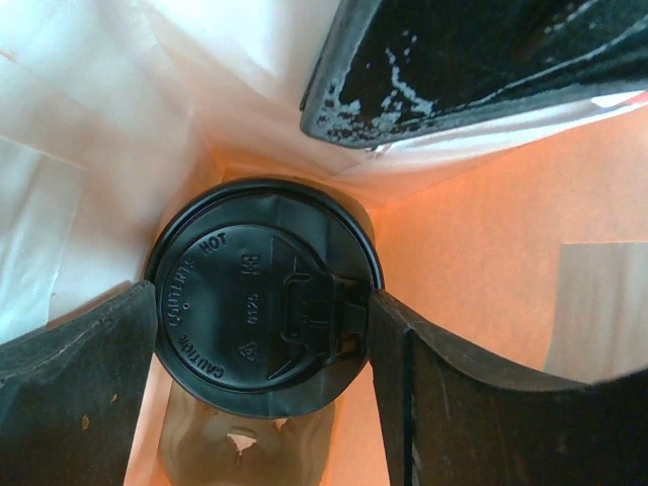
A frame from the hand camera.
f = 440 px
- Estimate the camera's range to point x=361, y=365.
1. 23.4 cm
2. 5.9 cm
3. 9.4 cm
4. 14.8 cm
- 4. 14.8 cm
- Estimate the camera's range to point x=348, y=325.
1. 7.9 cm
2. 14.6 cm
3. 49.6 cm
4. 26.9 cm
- 2. 14.6 cm
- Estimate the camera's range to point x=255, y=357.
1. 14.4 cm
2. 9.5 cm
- 1. 14.4 cm
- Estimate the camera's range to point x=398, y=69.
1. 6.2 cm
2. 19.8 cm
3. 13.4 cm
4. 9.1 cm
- 1. 6.2 cm
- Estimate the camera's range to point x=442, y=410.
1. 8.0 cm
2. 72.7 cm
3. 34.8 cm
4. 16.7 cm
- 1. 8.0 cm
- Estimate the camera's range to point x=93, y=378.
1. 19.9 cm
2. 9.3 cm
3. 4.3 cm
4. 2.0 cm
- 2. 9.3 cm
